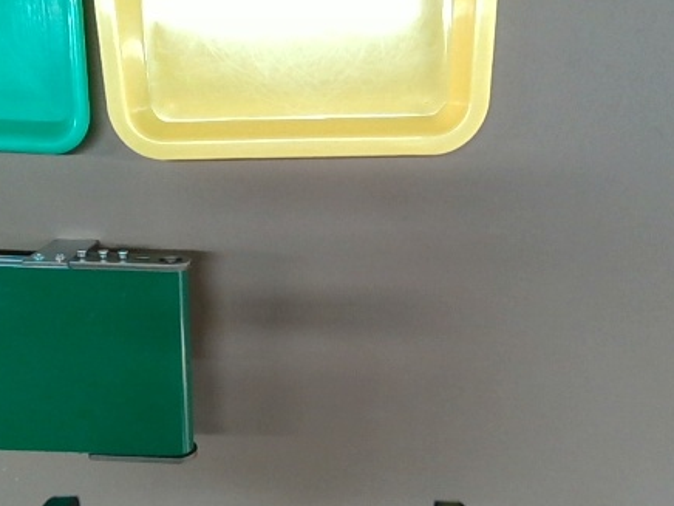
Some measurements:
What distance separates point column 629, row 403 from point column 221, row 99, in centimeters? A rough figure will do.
42 cm.
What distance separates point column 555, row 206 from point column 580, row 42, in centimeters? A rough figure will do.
12 cm.
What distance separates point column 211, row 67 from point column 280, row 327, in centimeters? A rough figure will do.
21 cm.
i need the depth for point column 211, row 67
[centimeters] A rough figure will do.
44 cm.
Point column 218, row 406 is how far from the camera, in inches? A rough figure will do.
20 in.
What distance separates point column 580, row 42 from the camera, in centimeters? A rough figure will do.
44 cm.
